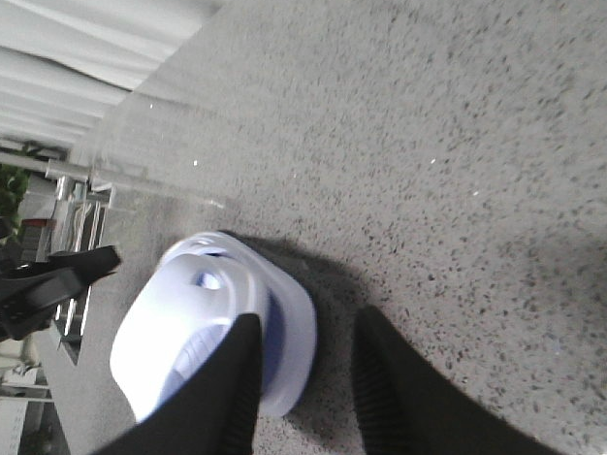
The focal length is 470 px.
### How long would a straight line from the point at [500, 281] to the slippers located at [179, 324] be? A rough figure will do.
about 16 centimetres

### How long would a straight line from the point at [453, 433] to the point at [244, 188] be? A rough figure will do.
about 36 centimetres

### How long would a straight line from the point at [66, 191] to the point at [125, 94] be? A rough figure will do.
about 31 centimetres

